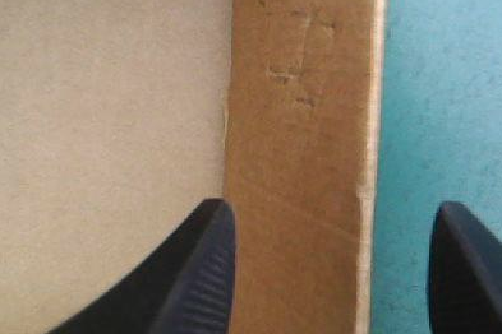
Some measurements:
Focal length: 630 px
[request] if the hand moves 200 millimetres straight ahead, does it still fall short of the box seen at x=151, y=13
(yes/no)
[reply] no
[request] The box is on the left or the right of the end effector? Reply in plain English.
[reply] To grasp the box, the jaws have to slide left.
